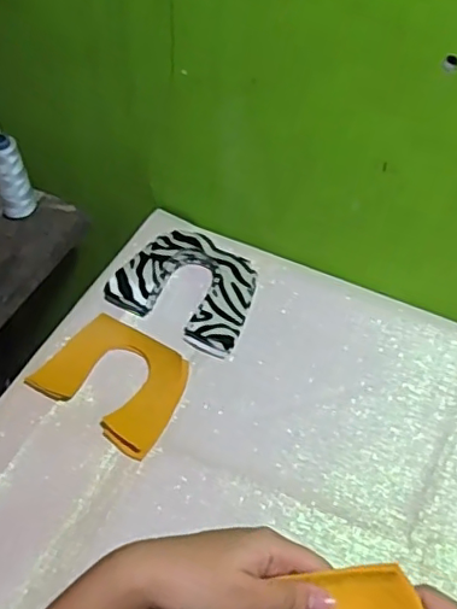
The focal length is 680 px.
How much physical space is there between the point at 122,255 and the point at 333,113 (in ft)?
0.97

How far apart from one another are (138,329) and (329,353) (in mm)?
213

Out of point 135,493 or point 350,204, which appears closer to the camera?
point 135,493

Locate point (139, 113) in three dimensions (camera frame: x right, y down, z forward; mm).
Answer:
(-106, -222, 792)

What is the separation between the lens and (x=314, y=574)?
14.95 inches

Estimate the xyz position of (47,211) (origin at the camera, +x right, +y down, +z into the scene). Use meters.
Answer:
(-0.247, -0.127, 0.904)

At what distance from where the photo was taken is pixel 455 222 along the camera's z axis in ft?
2.29

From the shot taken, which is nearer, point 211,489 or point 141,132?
point 211,489

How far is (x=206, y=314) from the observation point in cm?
76.4

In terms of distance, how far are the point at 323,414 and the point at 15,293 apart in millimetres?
401

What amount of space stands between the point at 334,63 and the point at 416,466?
1.278 feet

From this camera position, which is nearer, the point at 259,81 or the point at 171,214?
the point at 259,81

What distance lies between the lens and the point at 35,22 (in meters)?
0.78

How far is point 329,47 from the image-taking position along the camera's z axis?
0.63 m

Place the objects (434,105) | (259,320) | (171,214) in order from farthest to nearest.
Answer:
(171,214), (259,320), (434,105)

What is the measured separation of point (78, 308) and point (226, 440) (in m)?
0.23

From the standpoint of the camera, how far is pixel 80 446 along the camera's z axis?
0.67 metres

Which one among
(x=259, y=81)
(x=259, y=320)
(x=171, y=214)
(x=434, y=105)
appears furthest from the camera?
(x=171, y=214)

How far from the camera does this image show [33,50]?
799 millimetres

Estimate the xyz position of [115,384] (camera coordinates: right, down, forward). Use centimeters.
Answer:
(-12.2, 8.5, 71.3)

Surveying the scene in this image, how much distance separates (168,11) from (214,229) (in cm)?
27.0

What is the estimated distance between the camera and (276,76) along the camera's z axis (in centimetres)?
67.2

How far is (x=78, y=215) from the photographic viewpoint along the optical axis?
0.92m
